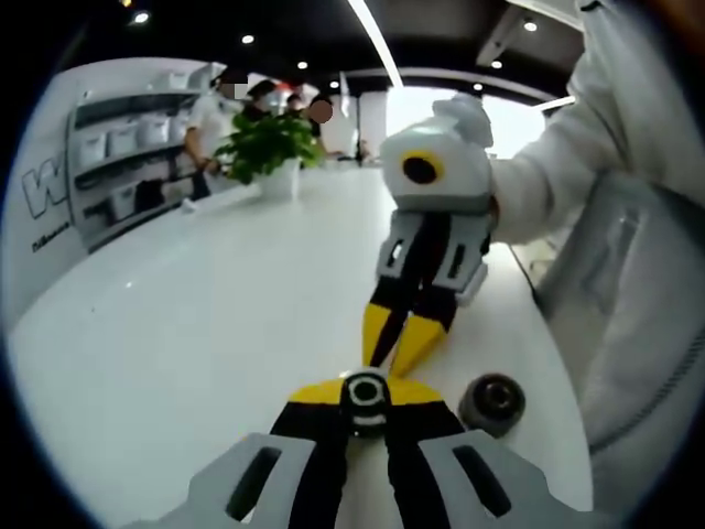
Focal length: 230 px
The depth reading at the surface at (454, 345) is 17 cm.
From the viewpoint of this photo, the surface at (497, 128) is 368 cm away.
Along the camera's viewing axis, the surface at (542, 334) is 17 cm out.
